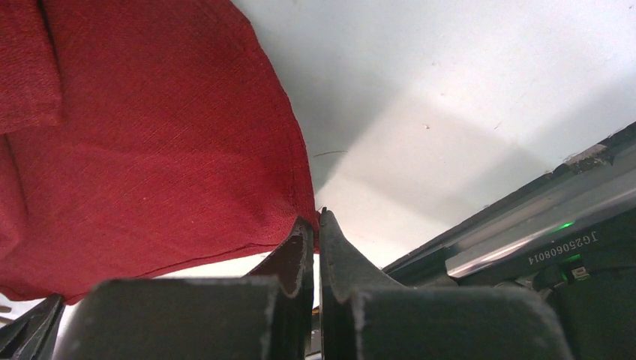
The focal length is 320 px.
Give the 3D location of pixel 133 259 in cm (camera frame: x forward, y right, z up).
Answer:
(27.3, -16.0, -6.8)

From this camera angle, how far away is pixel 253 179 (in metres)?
0.162

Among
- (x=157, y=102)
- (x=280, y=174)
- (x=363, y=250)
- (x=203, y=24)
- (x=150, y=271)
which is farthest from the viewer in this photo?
(x=150, y=271)

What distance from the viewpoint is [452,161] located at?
0.134 metres

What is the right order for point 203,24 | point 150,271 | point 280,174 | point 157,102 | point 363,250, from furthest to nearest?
point 150,271 → point 363,250 → point 280,174 → point 157,102 → point 203,24

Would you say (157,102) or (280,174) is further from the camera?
(280,174)

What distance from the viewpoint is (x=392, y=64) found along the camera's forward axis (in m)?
0.107

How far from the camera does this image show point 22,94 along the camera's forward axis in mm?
129

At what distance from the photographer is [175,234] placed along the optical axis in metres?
0.225

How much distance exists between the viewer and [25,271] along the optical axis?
331mm

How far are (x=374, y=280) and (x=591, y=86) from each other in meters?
0.094

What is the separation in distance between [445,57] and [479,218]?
94mm

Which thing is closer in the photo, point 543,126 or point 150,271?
point 543,126

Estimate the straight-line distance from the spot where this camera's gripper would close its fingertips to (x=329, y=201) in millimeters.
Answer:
21

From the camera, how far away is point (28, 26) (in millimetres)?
110

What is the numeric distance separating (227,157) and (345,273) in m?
0.095

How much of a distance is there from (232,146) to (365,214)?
0.250ft

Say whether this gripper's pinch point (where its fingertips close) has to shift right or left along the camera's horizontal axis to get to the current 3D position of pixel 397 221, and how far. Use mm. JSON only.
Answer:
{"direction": "right", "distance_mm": 42}

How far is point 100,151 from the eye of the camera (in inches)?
6.50

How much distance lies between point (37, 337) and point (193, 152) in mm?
393

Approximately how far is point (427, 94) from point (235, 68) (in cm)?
6.9

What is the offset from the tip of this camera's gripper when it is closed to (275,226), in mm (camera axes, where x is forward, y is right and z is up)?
(40, -25, -10)

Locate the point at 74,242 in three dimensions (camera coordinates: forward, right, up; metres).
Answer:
(0.264, -0.203, -0.052)

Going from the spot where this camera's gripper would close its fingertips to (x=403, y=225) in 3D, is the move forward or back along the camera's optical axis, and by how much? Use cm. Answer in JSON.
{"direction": "forward", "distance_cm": 2.5}

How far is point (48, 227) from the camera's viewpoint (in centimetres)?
24.7

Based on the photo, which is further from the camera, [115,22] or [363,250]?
[363,250]

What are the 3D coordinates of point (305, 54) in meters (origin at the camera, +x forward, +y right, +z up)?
(0.109, -0.005, 0.042)
